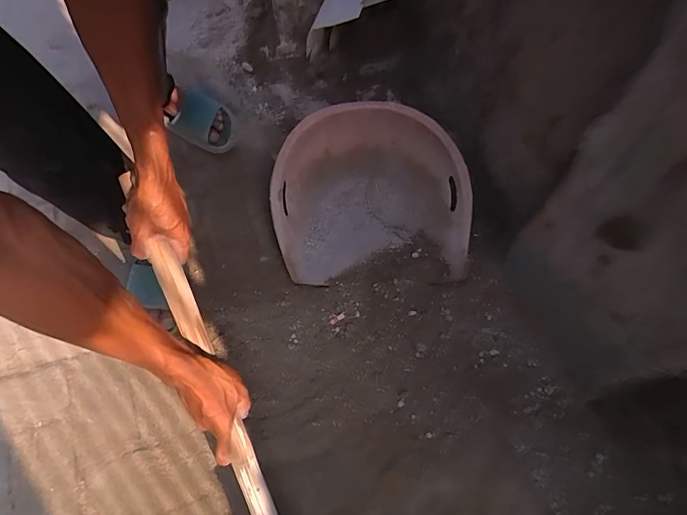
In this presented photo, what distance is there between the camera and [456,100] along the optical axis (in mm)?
957

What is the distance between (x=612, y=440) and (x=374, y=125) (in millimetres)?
766

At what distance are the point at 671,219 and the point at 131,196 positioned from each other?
0.624 meters

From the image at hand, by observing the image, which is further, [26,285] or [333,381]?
[333,381]

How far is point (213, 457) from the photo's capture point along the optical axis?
69.6 cm

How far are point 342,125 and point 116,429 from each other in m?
0.776

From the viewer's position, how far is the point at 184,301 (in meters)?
0.512

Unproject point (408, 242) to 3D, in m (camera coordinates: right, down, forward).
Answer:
(0.145, -0.034, 0.946)

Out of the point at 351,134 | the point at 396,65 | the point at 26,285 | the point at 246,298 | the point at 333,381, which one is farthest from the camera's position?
the point at 396,65

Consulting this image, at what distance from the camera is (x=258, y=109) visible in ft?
3.841

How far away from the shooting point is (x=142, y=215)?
46.2cm

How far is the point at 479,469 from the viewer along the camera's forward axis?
2.387 ft

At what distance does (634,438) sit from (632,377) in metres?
0.124

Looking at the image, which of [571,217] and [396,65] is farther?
[396,65]

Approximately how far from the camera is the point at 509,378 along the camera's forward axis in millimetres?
846

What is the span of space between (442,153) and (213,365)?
2.298 feet

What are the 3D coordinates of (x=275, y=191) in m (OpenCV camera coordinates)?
(-0.152, -0.146, 0.885)

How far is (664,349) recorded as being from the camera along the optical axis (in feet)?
2.074

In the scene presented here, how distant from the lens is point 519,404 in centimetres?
82.1

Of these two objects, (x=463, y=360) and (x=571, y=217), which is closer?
(x=571, y=217)

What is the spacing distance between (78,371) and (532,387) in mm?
873

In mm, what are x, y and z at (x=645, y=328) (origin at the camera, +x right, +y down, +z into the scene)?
(436, 104, 640)

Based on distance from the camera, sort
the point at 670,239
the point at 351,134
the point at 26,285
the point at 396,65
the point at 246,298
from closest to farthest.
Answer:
the point at 26,285, the point at 670,239, the point at 246,298, the point at 351,134, the point at 396,65
